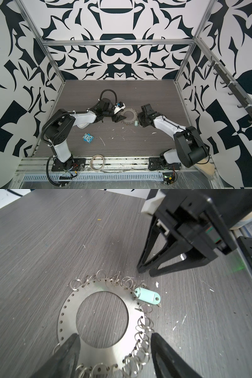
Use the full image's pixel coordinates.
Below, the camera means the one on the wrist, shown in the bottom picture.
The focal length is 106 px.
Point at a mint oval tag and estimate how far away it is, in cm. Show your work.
Position in the image: (147, 296)
Edge pixels: (134, 291), (160, 300)
Apparent size = √((160 − 134)² + (300 − 291)²) = 28 px
Physical size ≈ 4.9 cm
Distance = focal length × physical size ÷ apparent size = 106 × 4.9 ÷ 28 = 18.6 cm
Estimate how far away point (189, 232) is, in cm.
10.0
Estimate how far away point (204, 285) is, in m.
0.225
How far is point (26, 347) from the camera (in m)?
0.149
